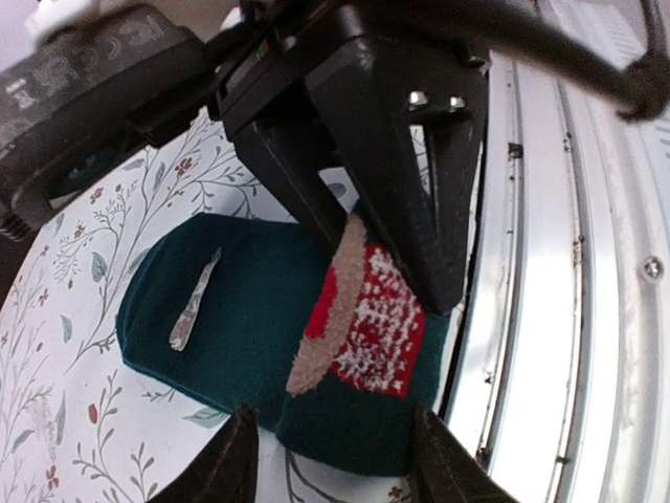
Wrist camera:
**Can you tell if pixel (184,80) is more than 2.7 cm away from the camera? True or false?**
True

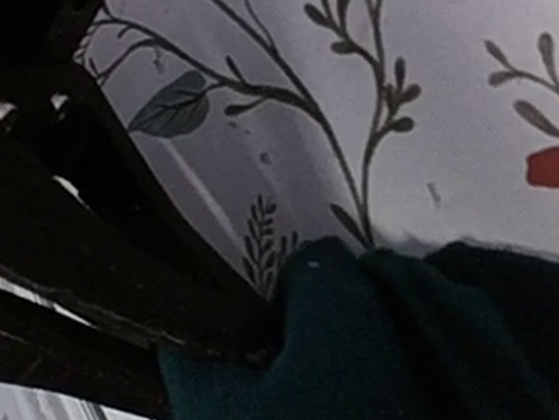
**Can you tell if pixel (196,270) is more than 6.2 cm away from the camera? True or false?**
True

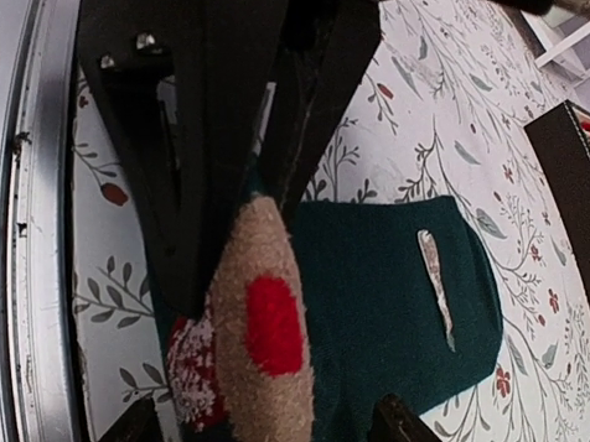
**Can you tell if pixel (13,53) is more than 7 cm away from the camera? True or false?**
True

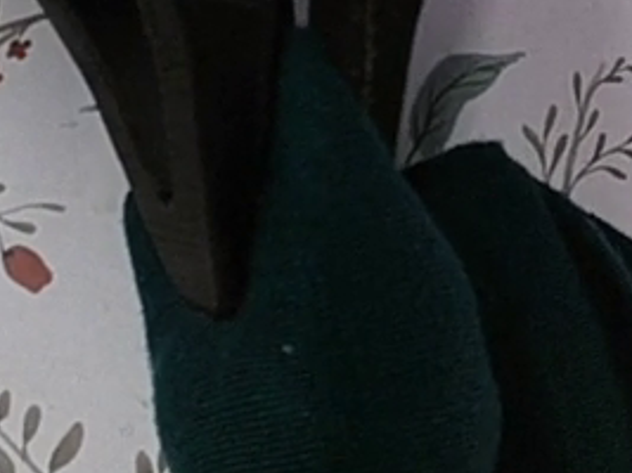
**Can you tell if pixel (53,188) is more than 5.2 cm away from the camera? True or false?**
True

